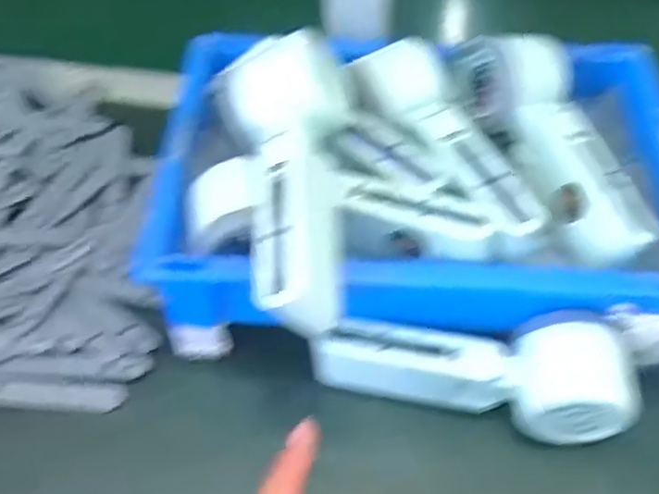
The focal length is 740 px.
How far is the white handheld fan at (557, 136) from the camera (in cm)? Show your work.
Opposite edges: (493, 35), (616, 263)
True span ≈ 15.4 cm
Span in the image = sqrt((616 - 493)^2 + (263 - 35)^2) = 259 px
Distance = focal length * true span / span in the image = 740 * 15.4 / 259 = 44.0 cm
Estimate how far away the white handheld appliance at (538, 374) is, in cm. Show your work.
Opposite edges: (316, 378), (634, 365)
True span ≈ 17.5 cm
Span in the image = sqrt((634 - 316)^2 + (378 - 365)^2) = 318 px
Distance = focal length * true span / span in the image = 740 * 17.5 / 318 = 40.7 cm
